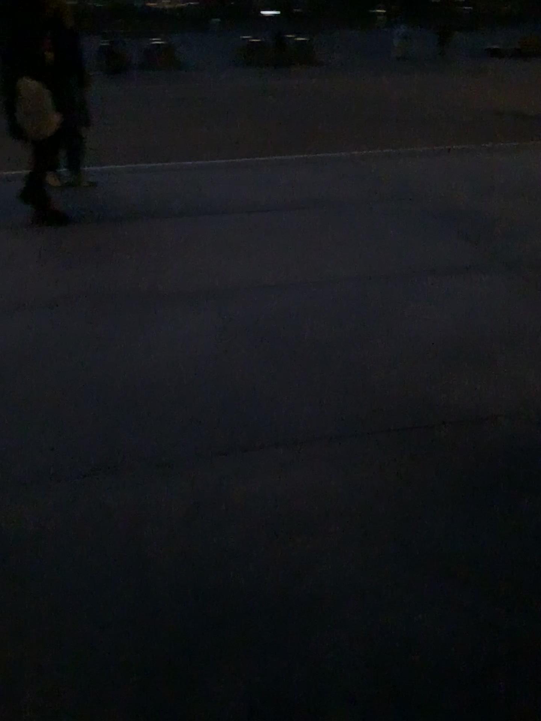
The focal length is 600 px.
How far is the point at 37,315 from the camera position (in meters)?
3.09

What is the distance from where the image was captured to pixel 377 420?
2.29 m

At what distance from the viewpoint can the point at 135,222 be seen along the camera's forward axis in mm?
4387

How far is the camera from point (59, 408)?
2.36m

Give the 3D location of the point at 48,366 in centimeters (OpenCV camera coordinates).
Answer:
(-98, 6, 264)

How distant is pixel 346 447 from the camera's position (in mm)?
2150

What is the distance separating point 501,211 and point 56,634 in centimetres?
413

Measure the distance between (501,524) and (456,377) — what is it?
0.84 metres

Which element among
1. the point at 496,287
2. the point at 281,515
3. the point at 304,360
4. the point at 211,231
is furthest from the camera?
the point at 211,231

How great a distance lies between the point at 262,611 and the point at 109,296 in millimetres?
2156

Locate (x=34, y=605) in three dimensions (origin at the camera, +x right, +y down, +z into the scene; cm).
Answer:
(-62, 67, 159)

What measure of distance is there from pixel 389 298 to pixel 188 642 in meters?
2.17

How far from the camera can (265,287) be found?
11.0ft

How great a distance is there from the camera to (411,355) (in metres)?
2.70

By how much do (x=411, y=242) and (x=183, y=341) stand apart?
1881 mm

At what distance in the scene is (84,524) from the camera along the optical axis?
1835mm

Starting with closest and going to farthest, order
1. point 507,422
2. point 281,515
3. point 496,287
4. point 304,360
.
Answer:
point 281,515
point 507,422
point 304,360
point 496,287

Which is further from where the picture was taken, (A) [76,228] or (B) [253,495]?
(A) [76,228]

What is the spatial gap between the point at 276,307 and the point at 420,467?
4.43 feet

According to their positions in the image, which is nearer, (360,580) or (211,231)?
(360,580)

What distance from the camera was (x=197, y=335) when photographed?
2.88 meters

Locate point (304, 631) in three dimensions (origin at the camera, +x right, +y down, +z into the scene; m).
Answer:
(0.09, 0.70, 1.52)

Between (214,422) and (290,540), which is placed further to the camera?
(214,422)
